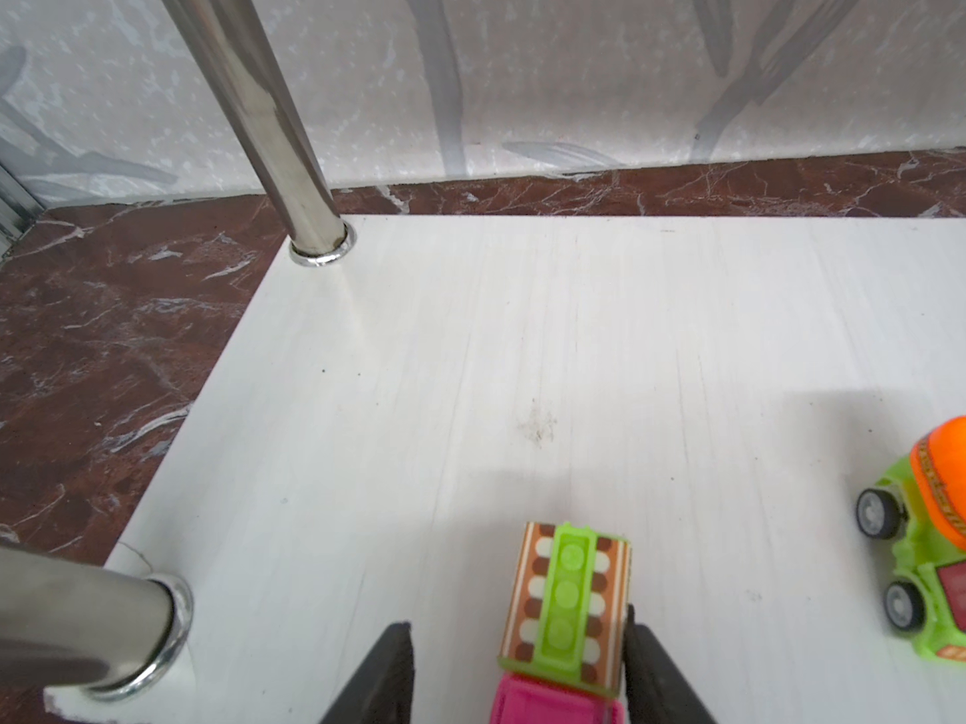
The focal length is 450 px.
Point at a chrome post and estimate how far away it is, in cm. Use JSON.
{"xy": [222, 28], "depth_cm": 14.1}
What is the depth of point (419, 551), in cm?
13.5
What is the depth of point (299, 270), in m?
0.21
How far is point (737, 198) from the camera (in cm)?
31.7
